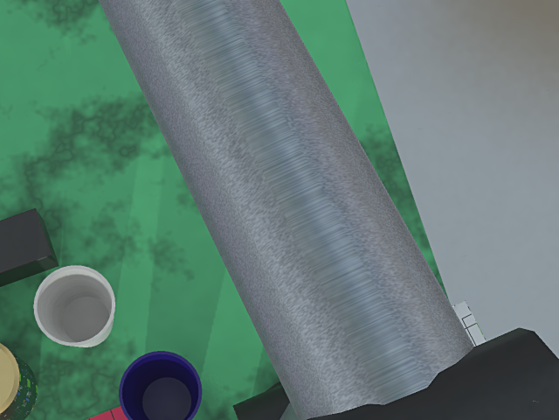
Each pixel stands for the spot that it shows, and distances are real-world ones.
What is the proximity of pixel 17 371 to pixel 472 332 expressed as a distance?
0.402 metres

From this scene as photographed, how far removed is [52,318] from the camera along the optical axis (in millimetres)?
1377

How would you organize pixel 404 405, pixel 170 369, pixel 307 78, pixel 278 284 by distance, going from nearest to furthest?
pixel 404 405
pixel 278 284
pixel 307 78
pixel 170 369

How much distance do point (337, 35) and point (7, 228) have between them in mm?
385

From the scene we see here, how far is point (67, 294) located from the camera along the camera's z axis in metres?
1.393

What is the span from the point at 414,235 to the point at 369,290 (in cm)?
82.2

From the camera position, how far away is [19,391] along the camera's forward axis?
51.32 inches

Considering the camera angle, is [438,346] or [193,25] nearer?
[438,346]

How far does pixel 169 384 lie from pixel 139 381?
0.043 meters

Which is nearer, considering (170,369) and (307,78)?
(307,78)

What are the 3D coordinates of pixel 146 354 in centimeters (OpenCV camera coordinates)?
(-12.0, 13.0, 131.9)

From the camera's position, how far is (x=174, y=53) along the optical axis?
0.700 meters

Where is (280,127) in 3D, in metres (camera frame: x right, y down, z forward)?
(0.001, -0.038, 0.665)

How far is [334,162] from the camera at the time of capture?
25.93 inches

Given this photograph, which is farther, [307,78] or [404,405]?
[307,78]

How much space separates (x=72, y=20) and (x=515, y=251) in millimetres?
821

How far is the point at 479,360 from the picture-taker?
60.0 centimetres

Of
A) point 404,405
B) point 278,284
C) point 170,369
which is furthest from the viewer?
point 170,369

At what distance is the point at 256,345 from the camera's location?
1.410 meters

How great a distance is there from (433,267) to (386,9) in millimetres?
783

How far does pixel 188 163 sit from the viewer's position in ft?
2.260

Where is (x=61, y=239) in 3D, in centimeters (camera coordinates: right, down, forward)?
(-21.4, 2.9, 143.3)

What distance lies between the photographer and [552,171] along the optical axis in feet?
6.810
